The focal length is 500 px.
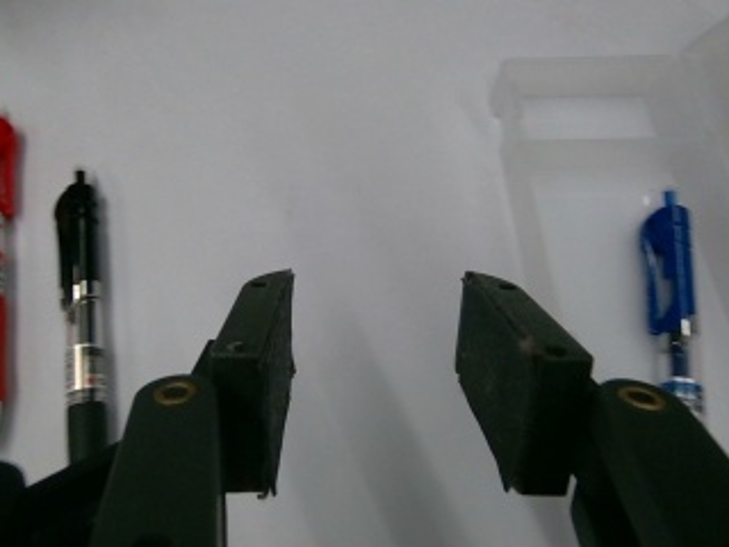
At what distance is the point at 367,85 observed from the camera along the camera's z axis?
0.729 ft

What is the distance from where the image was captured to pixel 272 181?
0.651ft

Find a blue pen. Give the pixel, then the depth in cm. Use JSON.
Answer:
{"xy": [668, 274], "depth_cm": 17.9}

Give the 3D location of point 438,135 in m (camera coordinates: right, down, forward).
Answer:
(0.031, -0.058, 0.212)

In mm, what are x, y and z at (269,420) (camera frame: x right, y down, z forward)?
(-15, 23, 76)

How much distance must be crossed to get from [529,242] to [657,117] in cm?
8.7

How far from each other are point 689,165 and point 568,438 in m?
0.174

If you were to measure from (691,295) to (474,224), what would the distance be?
75mm

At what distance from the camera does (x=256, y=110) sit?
21.3cm

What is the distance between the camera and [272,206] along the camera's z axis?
7.62 inches

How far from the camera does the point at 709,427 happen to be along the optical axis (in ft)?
0.547

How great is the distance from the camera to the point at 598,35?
0.792 ft

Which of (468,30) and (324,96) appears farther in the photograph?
(468,30)

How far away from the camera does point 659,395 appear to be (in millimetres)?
72

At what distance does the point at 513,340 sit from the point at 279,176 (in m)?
0.142

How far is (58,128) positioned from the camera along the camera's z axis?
0.205m

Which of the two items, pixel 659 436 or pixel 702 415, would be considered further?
pixel 702 415

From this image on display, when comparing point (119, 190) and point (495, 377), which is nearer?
point (495, 377)
